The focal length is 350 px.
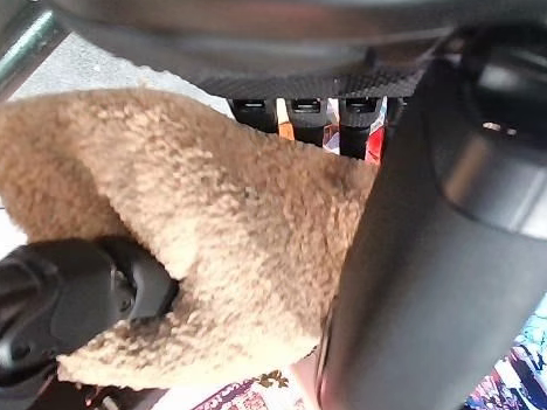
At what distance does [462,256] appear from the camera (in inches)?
2.14

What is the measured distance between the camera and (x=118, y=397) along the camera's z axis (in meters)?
0.153

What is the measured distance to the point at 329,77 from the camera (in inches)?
2.83

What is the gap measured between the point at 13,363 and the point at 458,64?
0.390 ft

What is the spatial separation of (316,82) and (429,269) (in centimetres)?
4.8

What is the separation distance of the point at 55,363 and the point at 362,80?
0.359 feet

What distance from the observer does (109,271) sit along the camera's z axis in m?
0.105

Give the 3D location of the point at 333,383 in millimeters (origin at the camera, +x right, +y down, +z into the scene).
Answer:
(15, 44, 88)

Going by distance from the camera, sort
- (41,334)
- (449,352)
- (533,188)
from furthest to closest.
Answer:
(41,334) > (449,352) > (533,188)

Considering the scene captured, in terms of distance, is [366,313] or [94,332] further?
[94,332]

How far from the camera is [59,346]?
4.05 inches

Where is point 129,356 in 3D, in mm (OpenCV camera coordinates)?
(-41, 44, 112)

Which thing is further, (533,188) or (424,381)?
(424,381)

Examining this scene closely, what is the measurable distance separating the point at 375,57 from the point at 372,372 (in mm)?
64

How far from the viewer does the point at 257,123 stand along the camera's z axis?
12.0cm

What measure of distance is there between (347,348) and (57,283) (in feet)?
0.246

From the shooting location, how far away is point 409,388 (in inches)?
2.95

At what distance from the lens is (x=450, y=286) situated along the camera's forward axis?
5.8 cm

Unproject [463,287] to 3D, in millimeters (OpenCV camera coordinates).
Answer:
(32, 14, 57)

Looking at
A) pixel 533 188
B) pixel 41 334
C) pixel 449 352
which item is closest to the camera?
pixel 533 188

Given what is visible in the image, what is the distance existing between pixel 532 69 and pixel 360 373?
0.223 ft

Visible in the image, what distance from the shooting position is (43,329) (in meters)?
0.099

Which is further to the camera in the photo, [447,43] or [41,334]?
[41,334]
